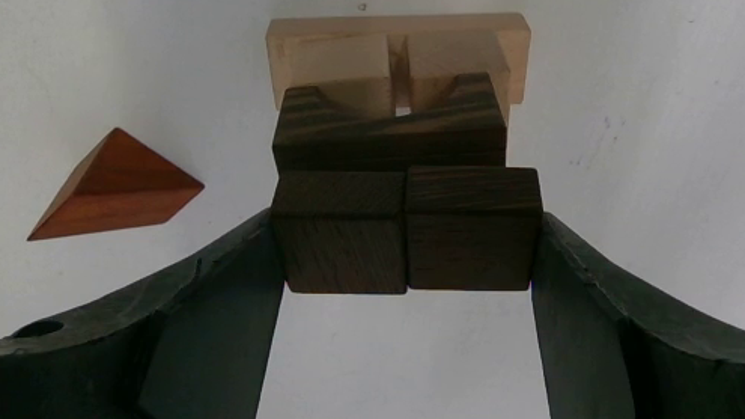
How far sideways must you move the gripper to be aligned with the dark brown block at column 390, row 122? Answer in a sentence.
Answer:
To line the gripper up with the dark brown block at column 390, row 122, it needs to move 0.2 in to the left.
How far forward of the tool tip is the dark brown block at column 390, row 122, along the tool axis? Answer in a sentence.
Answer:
Along the gripper's pointing direction, the dark brown block at column 390, row 122 lies ahead of the fingertips by 0.9 in.
